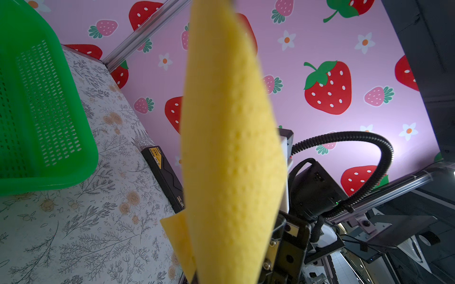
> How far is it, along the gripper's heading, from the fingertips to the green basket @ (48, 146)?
Still 19.8 centimeters.
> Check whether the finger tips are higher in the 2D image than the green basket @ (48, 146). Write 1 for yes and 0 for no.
0.
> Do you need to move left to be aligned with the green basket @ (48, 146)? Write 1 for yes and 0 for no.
1
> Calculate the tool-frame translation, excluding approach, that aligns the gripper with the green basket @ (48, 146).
The gripper should go 30.5 centimeters to the left and 3.4 centimeters down.
